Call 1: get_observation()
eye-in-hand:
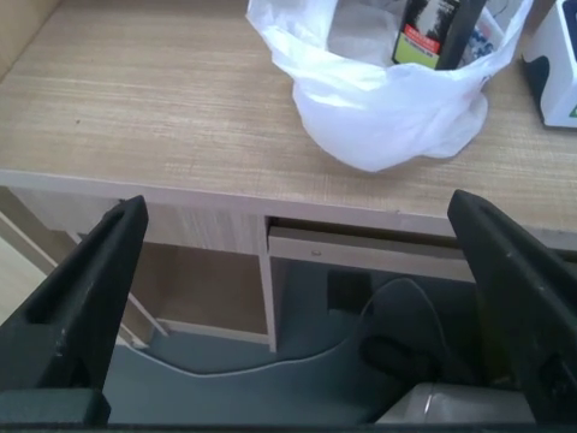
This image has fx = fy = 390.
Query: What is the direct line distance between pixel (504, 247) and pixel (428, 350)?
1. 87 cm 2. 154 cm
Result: 1
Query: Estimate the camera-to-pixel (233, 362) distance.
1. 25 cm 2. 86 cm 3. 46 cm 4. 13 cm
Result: 2
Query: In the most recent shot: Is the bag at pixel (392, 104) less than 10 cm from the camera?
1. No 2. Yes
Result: 1
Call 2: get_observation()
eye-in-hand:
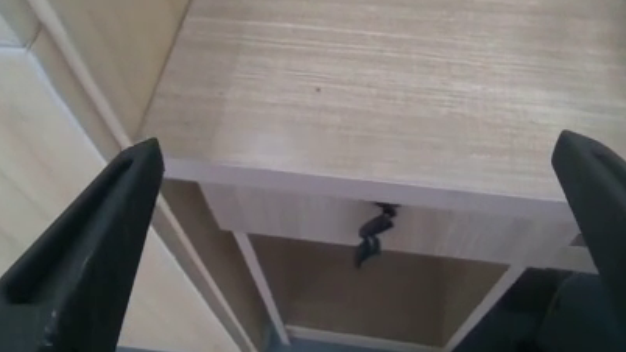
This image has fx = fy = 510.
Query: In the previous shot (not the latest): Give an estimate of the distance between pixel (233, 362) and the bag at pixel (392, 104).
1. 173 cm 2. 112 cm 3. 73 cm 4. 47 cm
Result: 3
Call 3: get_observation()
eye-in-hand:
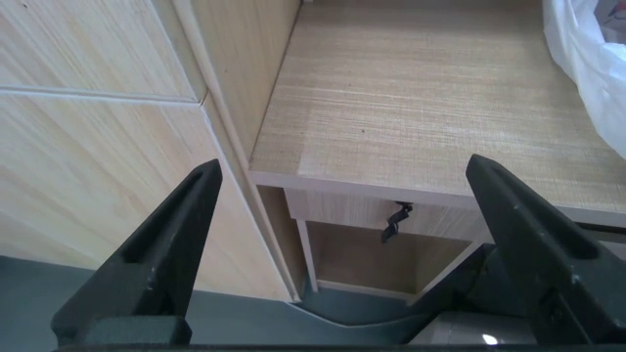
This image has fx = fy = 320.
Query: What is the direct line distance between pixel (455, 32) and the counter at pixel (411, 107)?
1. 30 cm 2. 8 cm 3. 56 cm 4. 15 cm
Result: 4
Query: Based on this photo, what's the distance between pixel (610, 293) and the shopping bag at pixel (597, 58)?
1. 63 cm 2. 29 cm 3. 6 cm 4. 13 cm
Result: 2
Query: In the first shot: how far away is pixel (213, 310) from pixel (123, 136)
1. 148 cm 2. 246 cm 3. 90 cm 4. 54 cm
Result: 4
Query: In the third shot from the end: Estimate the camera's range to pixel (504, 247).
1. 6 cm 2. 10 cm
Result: 2
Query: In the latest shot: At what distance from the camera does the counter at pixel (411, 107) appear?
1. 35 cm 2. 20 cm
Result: 1
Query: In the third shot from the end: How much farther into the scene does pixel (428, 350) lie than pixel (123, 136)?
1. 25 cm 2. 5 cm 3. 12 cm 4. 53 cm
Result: 4
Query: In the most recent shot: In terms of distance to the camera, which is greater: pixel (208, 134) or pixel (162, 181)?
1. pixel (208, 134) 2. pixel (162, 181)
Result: 2
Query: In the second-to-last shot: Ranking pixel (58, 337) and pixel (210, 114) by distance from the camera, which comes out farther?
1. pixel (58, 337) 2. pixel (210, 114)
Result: 2
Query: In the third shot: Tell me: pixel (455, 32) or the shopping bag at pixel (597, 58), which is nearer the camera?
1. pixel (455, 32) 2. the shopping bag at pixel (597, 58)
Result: 2
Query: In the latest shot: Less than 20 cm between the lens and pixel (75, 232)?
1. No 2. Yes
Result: 1
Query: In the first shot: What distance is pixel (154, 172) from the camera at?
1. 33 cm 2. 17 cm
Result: 1
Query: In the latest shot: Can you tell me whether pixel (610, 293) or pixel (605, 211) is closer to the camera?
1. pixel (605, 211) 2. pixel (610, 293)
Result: 2
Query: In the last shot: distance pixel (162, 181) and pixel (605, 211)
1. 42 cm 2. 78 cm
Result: 1
